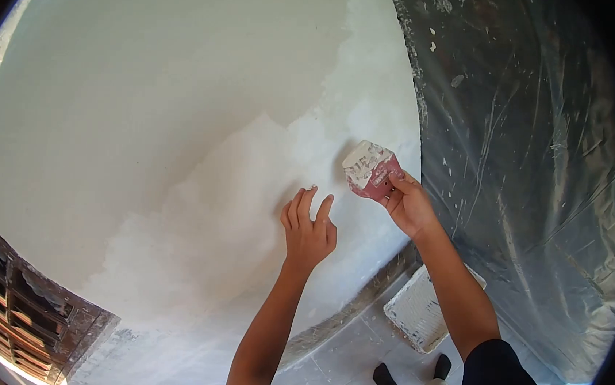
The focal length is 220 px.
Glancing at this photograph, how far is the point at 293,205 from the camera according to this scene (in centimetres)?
36.2

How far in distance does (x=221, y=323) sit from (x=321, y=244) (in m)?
0.379

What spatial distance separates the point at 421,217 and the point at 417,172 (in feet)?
1.355

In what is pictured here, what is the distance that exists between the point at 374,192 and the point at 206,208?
29.1 cm

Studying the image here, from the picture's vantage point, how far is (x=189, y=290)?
0.385 m

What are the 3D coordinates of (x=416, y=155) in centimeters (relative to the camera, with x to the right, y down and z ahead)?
(33.6, -11.6, 62.4)

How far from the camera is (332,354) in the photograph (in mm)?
1087

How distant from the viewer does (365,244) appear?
707mm

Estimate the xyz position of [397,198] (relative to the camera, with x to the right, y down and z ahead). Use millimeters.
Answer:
(162, 9, 384)

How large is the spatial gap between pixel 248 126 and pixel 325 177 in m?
0.202

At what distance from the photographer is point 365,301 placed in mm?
1092

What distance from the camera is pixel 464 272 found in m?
0.272

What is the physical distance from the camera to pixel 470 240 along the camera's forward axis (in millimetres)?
670

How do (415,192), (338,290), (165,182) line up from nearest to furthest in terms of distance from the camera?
(165,182) → (415,192) → (338,290)

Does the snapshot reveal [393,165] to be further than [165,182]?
Yes

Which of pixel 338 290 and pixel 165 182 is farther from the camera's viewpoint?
pixel 338 290

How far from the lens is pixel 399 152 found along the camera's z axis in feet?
1.884

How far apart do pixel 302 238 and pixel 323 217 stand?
60mm

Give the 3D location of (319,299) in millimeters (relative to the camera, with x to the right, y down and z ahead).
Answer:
(46, 378, 732)

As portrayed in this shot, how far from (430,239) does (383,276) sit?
0.814m

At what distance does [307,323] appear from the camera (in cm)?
80.1

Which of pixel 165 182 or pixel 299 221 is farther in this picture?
pixel 299 221

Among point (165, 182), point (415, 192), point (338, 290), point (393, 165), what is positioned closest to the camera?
point (165, 182)
